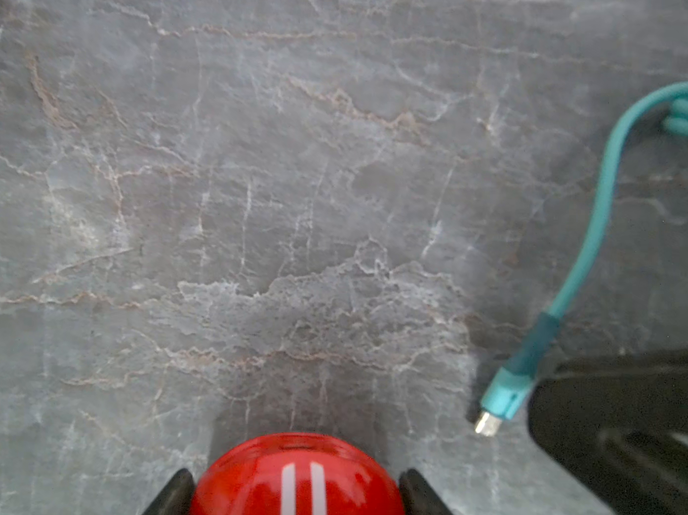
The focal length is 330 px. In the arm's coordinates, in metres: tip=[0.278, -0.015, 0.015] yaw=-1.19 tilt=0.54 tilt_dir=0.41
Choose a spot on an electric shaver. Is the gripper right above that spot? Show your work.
Electric shaver: pixel (296, 511)
Where the gripper would land: (297, 481)
Error right in the picture ≈ 0.001 m
Error up in the picture ≈ 0.005 m (measured parallel to the ground, though from here the point appears below the landing spot)
Picture right, in the arm's axes = (cos(yaw), sin(yaw)) = (cos(-1.19), sin(-1.19)) = (0.372, -0.928)
Picture up, in the arm's axes = (-sin(yaw), cos(yaw)) = (0.928, 0.372)
Move = error right × picture right + error up × picture up = 0.001 × (0.372, -0.928) + 0.005 × (0.928, 0.372) = (0.005, 0.001) m
Goal = tip + move = (0.278, -0.015) + (0.005, 0.001) = (0.283, -0.014) m
Distance to move = √(0.005² + 0.001²) = 0.005 m
Lined up (within 0.02 m)? 0.005 < 0.02, so yes
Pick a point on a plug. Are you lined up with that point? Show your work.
Plug: pixel (508, 394)
Where the gripper would land: (297, 481)
Error right in the picture ≈ 0.064 m
Error up in the picture ≈ 0.022 m
Picture right, in the arm's axes = (cos(yaw), sin(yaw)) = (cos(-1.19), sin(-1.19)) = (0.372, -0.928)
Picture up, in the arm's axes = (-sin(yaw), cos(yaw)) = (0.928, 0.372)
Move = error right × picture right + error up × picture up = 0.064 × (0.372, -0.928) + 0.022 × (0.928, 0.372) = (0.044, -0.051) m
Goal = tip + move = (0.278, -0.015) + (0.044, -0.051) = (0.322, -0.066) m
Distance to move = √(0.044² + (-0.051)²) = 0.067 m
Lined up (within 0.02 m)? 0.067 ≥ 0.02, so no
